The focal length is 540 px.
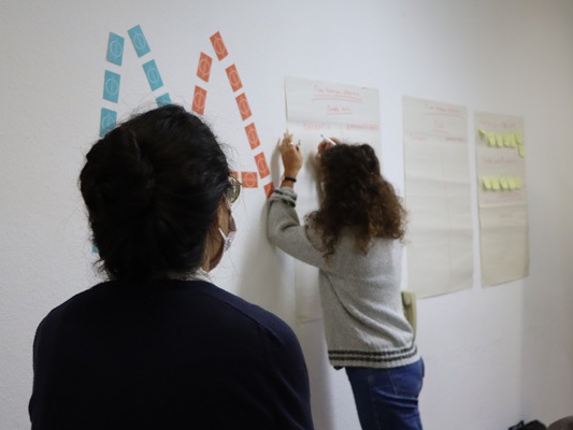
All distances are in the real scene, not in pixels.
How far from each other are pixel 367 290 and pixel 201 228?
3.49 ft

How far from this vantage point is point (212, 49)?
67.8 inches

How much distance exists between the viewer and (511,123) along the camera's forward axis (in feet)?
9.78

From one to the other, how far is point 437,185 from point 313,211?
0.83 m

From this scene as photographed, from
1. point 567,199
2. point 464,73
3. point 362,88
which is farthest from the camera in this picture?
point 567,199

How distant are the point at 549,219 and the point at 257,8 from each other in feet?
7.69

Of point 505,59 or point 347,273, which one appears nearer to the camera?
point 347,273

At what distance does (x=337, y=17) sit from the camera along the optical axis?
6.91 ft

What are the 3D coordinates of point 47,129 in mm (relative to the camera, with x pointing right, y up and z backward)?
(-600, 215, -1370)

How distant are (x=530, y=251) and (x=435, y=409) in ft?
3.96

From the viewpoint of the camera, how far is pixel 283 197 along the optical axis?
6.06 feet

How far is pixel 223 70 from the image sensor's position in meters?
1.74

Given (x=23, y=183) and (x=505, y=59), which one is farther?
(x=505, y=59)

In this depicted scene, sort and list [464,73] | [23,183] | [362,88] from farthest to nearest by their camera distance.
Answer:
[464,73] → [362,88] → [23,183]

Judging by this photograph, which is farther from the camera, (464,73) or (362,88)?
(464,73)

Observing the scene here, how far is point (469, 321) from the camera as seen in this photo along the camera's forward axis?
8.79 ft

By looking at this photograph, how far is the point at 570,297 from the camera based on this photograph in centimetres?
341

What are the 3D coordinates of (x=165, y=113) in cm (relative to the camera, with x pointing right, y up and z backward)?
(-18, 15, -83)

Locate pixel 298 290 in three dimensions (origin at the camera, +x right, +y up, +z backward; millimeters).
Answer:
(43, -275, -1963)

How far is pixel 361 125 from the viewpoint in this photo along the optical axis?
216 centimetres

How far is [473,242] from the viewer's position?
106 inches

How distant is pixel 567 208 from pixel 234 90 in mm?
2567

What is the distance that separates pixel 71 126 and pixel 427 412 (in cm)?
192
